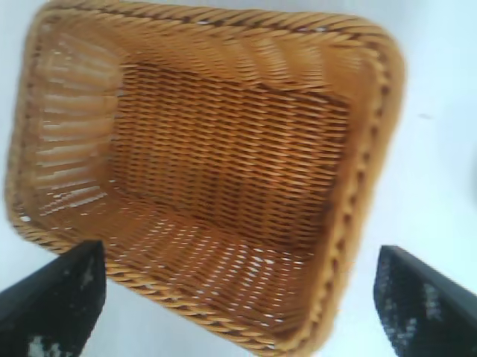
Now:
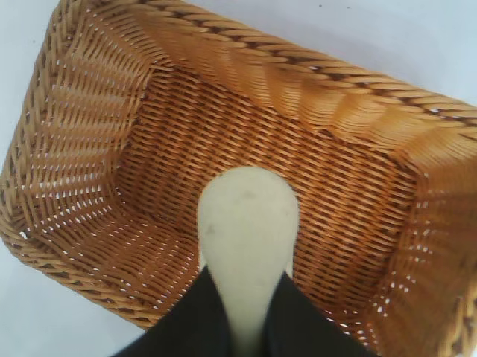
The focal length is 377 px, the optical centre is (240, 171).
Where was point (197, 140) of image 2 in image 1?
[161, 120]
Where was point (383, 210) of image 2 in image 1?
[322, 147]
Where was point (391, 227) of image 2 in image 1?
[331, 161]
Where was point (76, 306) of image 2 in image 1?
hidden
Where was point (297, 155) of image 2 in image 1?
[242, 113]
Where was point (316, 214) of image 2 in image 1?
[263, 164]
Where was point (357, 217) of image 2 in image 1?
[299, 159]
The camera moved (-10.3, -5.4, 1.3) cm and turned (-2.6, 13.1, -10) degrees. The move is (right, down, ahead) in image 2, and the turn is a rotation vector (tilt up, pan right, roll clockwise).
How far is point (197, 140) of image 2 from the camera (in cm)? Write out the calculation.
In image 1: (161, 120)
Lens distortion: small
Without the rotation = (161, 120) rotated by (2.6, -13.1, 10) degrees = (77, 76)
Parallax in x = 77 − 197 = -120 px
Pixels from centre = 77 − 240 = -163 px
Depth = (focal length × move right − pixels from centre × move ahead) ÷ parallax = (377 × (-10.3) − (-163) × 1.3) ÷ (-120) = (-3883.1 − (-211.9)) ÷ (-120) = -3671.2 ÷ (-120) = 30.6 cm
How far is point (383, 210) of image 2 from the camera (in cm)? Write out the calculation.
In image 1: (322, 147)
Lens distortion: small
Without the rotation = (322, 147) rotated by (2.6, -13.1, 10) degrees = (239, 137)
Parallax in x = 239 − 383 = -144 px
Pixels from centre = 239 − 240 = -1 px
Depth = (focal length × move right − pixels from centre × move ahead) ÷ parallax = (377 × (-10.3) − (-1) × 1.3) ÷ (-144) = (-3883.1 − (-1.3)) ÷ (-144) = -3881.8 ÷ (-144) = 27.0 cm
